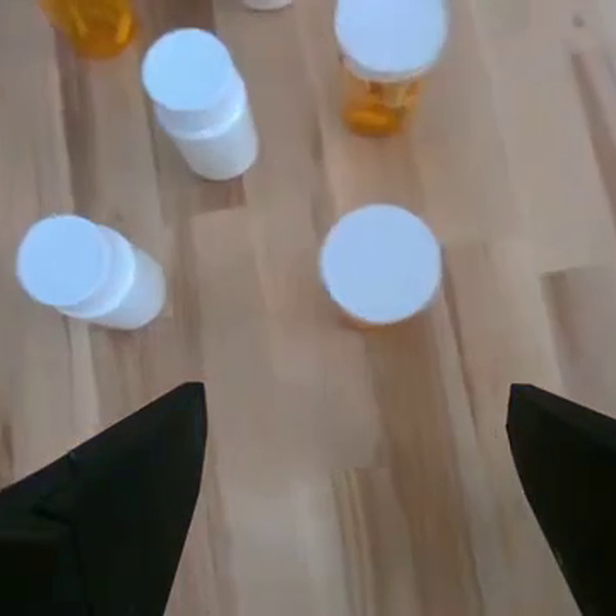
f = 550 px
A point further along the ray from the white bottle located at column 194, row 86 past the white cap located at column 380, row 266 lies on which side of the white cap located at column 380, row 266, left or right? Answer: right
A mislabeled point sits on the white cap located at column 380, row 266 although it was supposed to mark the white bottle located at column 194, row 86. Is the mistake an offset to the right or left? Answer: right
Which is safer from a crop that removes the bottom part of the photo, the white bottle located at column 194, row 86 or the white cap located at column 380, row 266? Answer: the white bottle
